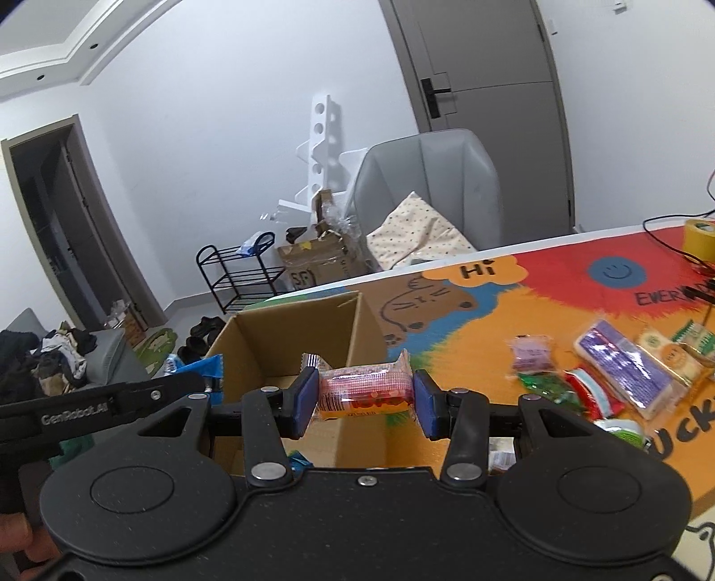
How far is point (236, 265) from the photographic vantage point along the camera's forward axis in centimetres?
237.0

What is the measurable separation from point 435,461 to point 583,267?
360 mm

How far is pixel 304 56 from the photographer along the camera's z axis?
1.55m

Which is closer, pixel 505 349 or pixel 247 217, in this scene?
pixel 505 349

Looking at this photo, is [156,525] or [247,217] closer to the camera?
[156,525]

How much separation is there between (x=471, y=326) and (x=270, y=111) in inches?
75.07

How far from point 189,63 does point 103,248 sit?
1698mm

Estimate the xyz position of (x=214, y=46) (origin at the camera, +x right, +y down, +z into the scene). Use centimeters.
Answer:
(-96.6, -157.6, 151.7)

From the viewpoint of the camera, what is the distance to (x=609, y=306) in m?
0.34

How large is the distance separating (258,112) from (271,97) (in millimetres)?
130

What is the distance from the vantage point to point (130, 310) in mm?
2424

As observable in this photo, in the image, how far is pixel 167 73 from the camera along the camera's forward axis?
63.60 inches

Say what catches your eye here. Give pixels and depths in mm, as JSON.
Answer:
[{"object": "colourful table mat", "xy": [469, 349], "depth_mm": 364}]

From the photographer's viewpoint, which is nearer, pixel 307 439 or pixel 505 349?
pixel 307 439

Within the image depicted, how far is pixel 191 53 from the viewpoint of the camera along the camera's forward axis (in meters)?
1.54

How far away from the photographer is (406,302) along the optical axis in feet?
1.59

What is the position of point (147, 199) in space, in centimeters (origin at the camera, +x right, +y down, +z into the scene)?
(-172.9, -75.1, 215.4)

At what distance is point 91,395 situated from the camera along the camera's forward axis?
0.10 meters
